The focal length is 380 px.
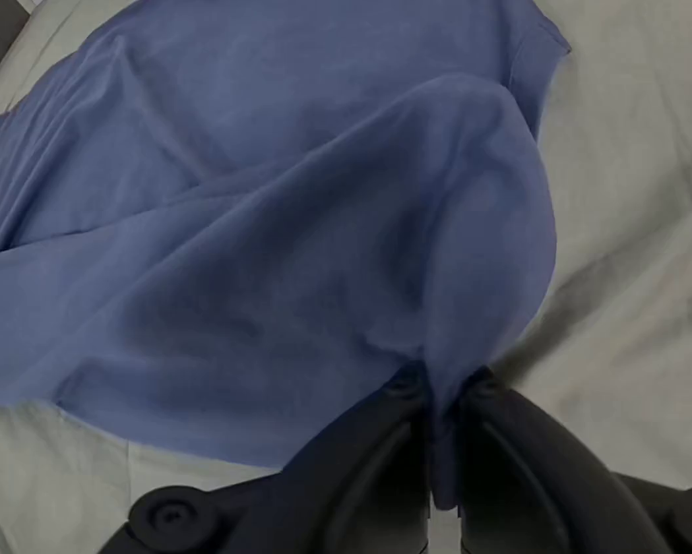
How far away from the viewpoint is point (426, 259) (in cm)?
13.0

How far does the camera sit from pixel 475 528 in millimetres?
81

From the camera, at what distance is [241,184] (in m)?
0.158

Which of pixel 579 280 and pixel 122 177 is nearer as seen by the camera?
pixel 579 280

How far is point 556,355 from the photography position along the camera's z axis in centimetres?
10.8

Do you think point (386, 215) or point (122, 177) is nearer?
point (386, 215)

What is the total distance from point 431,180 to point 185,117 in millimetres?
141

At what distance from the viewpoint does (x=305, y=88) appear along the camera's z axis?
0.533 ft

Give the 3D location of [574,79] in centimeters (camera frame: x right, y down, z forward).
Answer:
(9.6, -8.4, 12.3)

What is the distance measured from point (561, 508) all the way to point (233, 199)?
15.3cm

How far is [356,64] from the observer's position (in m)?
0.158

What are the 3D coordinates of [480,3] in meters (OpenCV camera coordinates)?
(0.062, -0.139, 0.146)

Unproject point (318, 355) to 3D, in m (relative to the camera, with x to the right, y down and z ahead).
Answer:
(-0.011, 0.029, 0.138)

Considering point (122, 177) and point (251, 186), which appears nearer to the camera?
point (251, 186)

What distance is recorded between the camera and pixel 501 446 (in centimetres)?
6.9

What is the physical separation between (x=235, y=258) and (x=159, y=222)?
0.051 metres

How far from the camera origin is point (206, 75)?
18.7cm

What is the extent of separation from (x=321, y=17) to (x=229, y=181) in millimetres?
103

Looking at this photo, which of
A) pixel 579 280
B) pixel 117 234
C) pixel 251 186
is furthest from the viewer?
pixel 117 234

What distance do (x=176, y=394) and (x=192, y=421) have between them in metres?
0.013

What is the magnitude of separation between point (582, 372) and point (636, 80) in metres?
0.129

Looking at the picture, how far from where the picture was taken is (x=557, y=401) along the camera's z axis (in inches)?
4.13

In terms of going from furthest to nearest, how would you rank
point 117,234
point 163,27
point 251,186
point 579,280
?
point 163,27 → point 117,234 → point 251,186 → point 579,280
